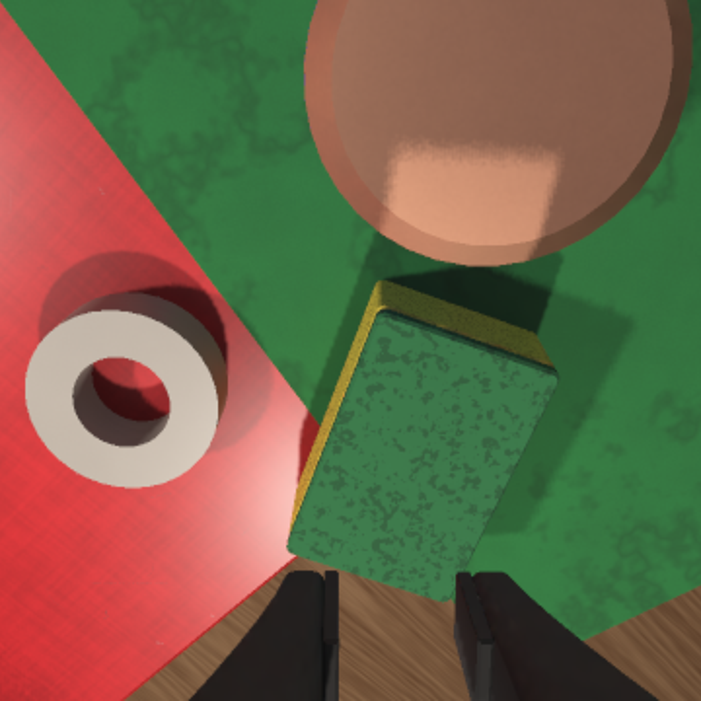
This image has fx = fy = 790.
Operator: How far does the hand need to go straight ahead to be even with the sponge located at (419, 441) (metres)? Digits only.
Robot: 0.112
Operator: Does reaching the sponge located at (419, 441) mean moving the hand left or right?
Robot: right
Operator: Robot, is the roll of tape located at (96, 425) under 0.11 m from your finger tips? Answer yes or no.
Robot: no
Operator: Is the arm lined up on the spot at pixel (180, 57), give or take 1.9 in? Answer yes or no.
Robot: no
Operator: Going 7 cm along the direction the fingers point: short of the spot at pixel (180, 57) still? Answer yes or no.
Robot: yes
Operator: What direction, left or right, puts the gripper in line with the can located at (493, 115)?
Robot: right
